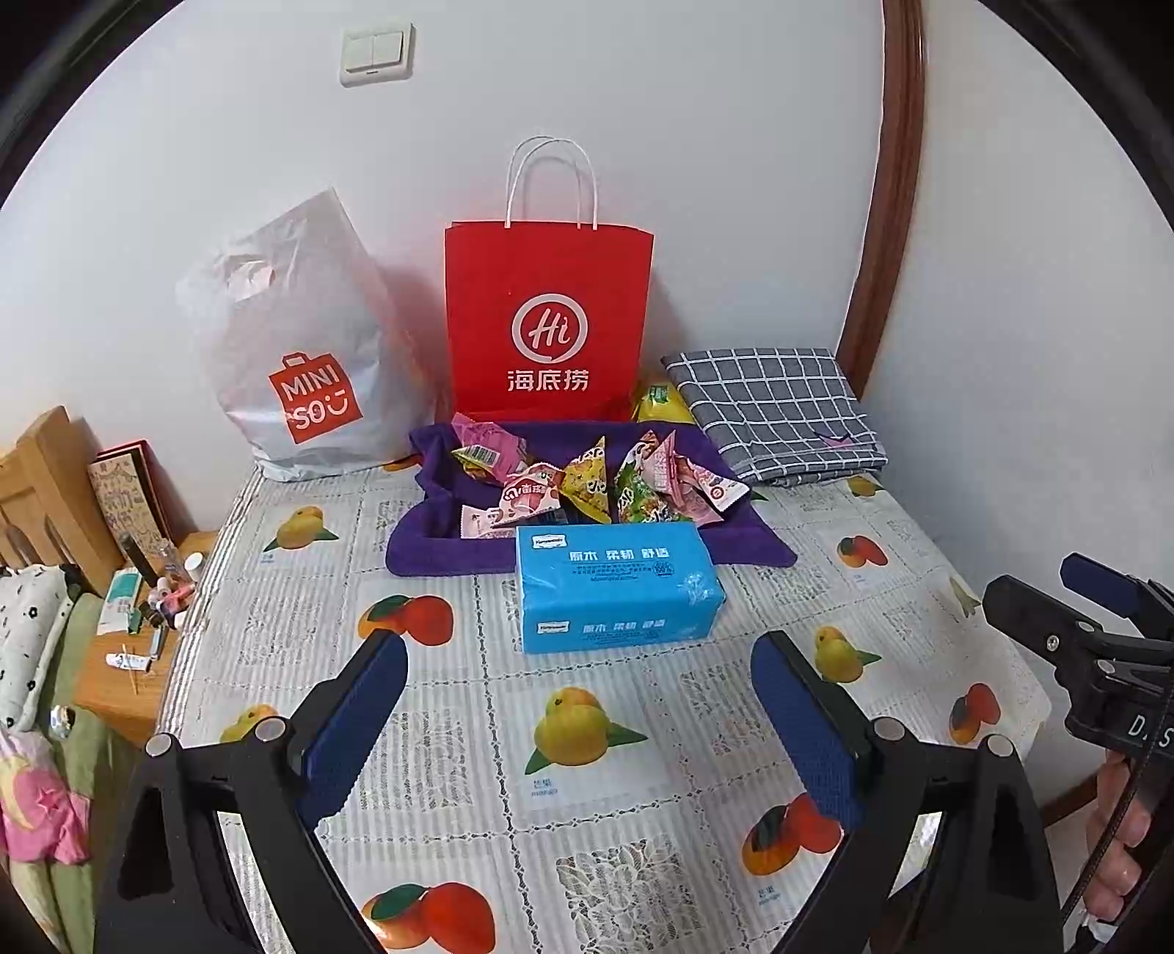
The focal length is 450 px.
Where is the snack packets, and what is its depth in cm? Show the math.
Pixel: (588, 485)
Endpoints: (561, 483), (607, 480)
Size in pixels = sqrt((607 - 561)**2 + (483 - 480)**2) = 46 px
Physical size ~ 4.8 cm
Distance = focal length * physical size / size in pixels = 450 * 4.8 / 46 = 47.0 cm
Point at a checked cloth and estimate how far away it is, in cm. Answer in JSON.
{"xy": [771, 412], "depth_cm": 60.8}
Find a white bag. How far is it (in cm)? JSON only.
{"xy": [294, 353], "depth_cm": 37.5}
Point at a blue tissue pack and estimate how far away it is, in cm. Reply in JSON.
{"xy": [617, 588], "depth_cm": 32.2}
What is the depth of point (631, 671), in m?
0.335
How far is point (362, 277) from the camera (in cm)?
36.9
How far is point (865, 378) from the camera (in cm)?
70.2
